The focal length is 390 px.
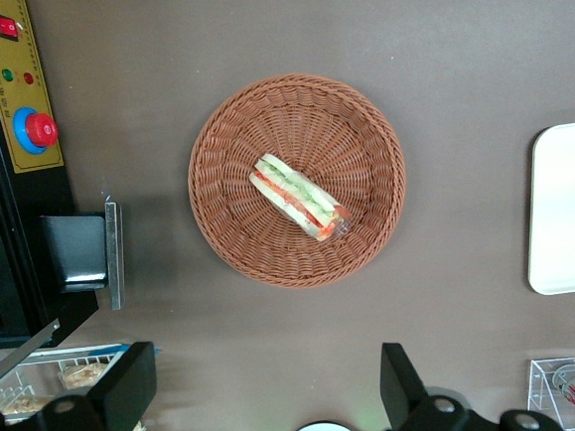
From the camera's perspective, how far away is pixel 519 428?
90 mm

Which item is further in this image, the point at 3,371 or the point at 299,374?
the point at 299,374

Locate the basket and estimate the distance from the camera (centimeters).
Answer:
(227, 229), 57.1 centimeters

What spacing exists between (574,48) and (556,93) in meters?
0.059

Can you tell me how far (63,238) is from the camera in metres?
0.525

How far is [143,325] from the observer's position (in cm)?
65.4

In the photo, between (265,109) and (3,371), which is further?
(265,109)

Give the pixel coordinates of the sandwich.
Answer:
(300, 196)

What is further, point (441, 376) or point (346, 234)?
point (441, 376)

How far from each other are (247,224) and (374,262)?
208mm

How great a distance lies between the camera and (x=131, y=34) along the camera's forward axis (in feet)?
1.744

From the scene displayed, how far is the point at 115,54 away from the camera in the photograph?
539 mm

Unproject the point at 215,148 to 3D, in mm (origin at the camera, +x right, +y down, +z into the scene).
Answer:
(-98, -92, 535)

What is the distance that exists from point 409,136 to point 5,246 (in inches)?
20.93

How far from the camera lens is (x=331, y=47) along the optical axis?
1.719 ft

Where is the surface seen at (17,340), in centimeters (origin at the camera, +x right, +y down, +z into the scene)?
(-33.3, 15.4, 47.9)

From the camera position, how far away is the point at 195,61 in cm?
53.7

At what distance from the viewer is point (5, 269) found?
0.457 meters

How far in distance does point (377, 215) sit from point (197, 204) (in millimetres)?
255
